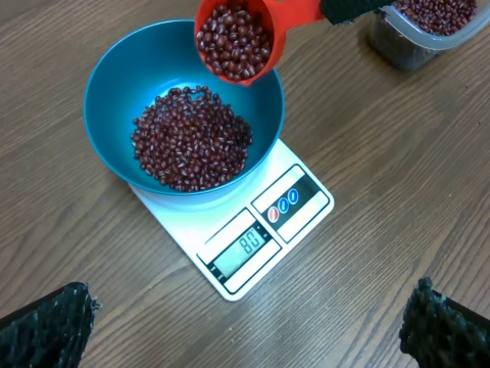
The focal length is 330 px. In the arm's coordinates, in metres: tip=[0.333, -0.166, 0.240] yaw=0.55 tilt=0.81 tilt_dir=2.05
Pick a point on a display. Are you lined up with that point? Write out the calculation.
Display: pixel (240, 250)
Spot straight below the gripper: (235, 304)
Offset right in the picture ≈ 0.003 m
Offset up in the picture ≈ 0.050 m
Picture right, in the arm's axes = (cos(yaw), sin(yaw)) = (cos(0.55), sin(0.55)) = (0.853, 0.523)
Picture up, in the arm's axes = (-sin(yaw), cos(yaw)) = (-0.523, 0.853)
Move = offset right × picture right + offset up × picture up = 0.003 × (0.853, 0.523) + 0.050 × (-0.523, 0.853) = (-0.024, 0.044) m
Goal = tip + move = (0.333, -0.166) + (-0.024, 0.044) = (0.309, -0.122) m
Distance to move = √((-0.024)² + 0.044²) = 0.050 m
Lined up (within 0.02 m)? 0.050 ≥ 0.02, so no
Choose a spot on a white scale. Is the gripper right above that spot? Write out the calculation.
White scale: pixel (238, 225)
Spot straight below the gripper: (235, 304)
Offset right in the picture ≈ 0.001 m
Offset up in the picture ≈ 0.074 m
Picture right, in the arm's axes = (cos(yaw), sin(yaw)) = (cos(0.55), sin(0.55)) = (0.853, 0.523)
Picture up, in the arm's axes = (-sin(yaw), cos(yaw)) = (-0.523, 0.853)
Move = offset right × picture right + offset up × picture up = 0.001 × (0.853, 0.523) + 0.074 × (-0.523, 0.853) = (-0.038, 0.064) m
Goal = tip + move = (0.333, -0.166) + (-0.038, 0.064) = (0.295, -0.102) m
Distance to move = √((-0.038)² + 0.064²) = 0.074 m
Lined up (within 0.02 m)? 0.074 ≥ 0.02, so no
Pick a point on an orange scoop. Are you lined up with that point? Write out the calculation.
Orange scoop: pixel (286, 14)
Spot straight below the gripper: (235, 304)
Offset right in the picture ≈ 0.023 m
Offset up in the picture ≈ 0.164 m
Picture right, in the arm's axes = (cos(yaw), sin(yaw)) = (cos(0.55), sin(0.55)) = (0.853, 0.523)
Picture up, in the arm's axes = (-sin(yaw), cos(yaw)) = (-0.523, 0.853)
Move = offset right × picture right + offset up × picture up = 0.023 × (0.853, 0.523) + 0.164 × (-0.523, 0.853) = (-0.066, 0.152) m
Goal = tip + move = (0.333, -0.166) + (-0.066, 0.152) = (0.267, -0.014) m
Distance to move = √((-0.066)² + 0.152²) = 0.166 m
Lined up (within 0.02 m)? 0.166 ≥ 0.02, so no
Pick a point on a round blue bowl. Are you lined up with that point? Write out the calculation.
Round blue bowl: pixel (149, 64)
Spot straight below the gripper: (235, 304)
Offset right in the picture ≈ -0.091 m
Offset up in the picture ≈ 0.219 m
Picture right, in the arm's axes = (cos(yaw), sin(yaw)) = (cos(0.55), sin(0.55)) = (0.853, 0.523)
Picture up, in the arm's axes = (-sin(yaw), cos(yaw)) = (-0.523, 0.853)
Move = offset right × picture right + offset up × picture up = -0.091 × (0.853, 0.523) + 0.219 × (-0.523, 0.853) = (-0.192, 0.139) m
Goal = tip + move = (0.333, -0.166) + (-0.192, 0.139) = (0.141, -0.027) m
Distance to move = √((-0.192)² + 0.139²) = 0.237 m
Lined up (within 0.02 m)? 0.237 ≥ 0.02, so no
